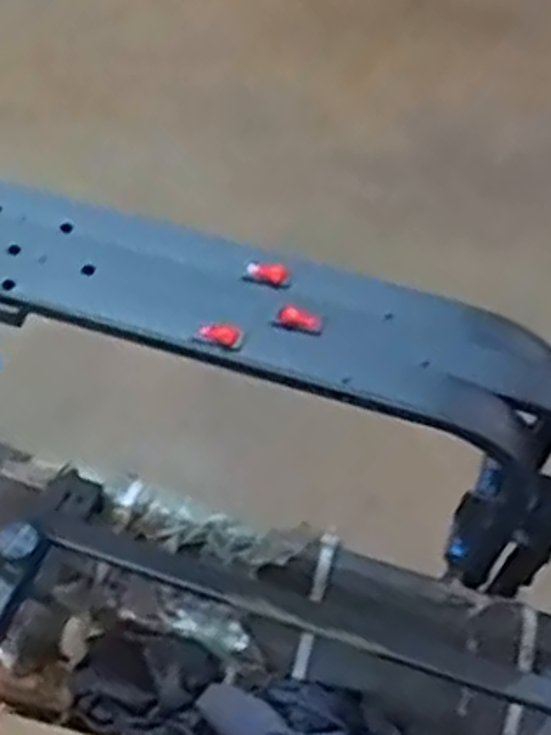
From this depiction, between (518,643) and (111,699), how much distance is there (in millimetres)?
275

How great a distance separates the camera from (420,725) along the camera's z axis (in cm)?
68.9

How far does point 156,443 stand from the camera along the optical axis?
1985 mm

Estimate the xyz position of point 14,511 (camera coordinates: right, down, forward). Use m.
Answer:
(-0.179, 0.100, 0.699)

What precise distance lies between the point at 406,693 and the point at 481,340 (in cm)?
23.6

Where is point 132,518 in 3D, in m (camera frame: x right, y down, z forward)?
(-0.103, 0.109, 0.738)

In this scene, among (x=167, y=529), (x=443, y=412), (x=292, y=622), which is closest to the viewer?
(x=443, y=412)

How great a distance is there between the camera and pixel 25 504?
701 millimetres

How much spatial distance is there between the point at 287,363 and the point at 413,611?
0.218 m

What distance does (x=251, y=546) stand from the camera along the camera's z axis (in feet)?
2.359

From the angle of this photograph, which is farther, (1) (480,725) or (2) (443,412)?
(1) (480,725)

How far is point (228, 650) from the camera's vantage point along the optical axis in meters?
0.694

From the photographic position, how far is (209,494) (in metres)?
2.024

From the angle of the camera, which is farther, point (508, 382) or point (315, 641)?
point (315, 641)

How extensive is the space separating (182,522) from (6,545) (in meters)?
0.137

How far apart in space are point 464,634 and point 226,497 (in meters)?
1.342

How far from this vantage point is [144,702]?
667 mm

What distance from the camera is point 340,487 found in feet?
5.959

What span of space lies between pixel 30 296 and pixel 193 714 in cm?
28.6

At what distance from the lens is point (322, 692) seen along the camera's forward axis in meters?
0.674

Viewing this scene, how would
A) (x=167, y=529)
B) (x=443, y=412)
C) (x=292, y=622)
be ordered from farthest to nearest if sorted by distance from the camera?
(x=167, y=529) → (x=292, y=622) → (x=443, y=412)

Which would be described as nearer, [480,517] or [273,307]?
[273,307]

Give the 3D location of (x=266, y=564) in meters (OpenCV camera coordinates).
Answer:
(-0.006, 0.135, 0.710)
